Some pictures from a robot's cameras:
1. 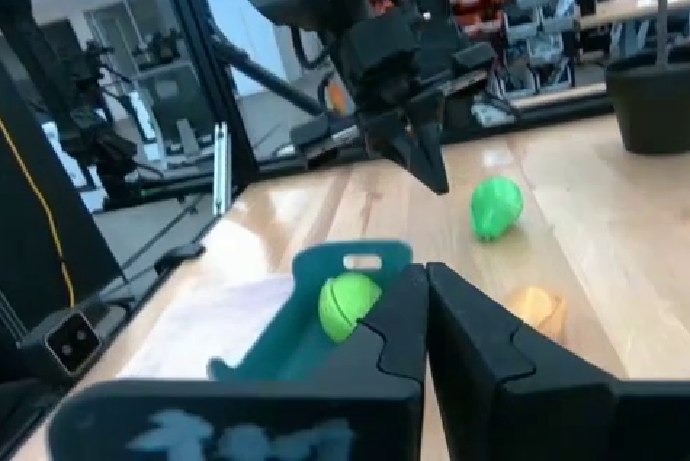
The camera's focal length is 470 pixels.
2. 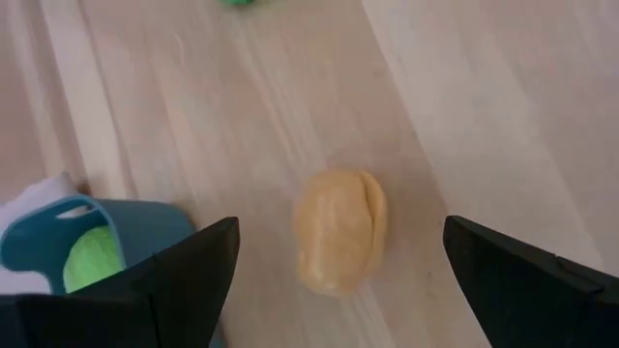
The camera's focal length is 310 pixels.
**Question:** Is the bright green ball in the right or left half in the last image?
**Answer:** left

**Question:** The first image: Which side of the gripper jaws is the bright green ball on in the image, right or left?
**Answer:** right

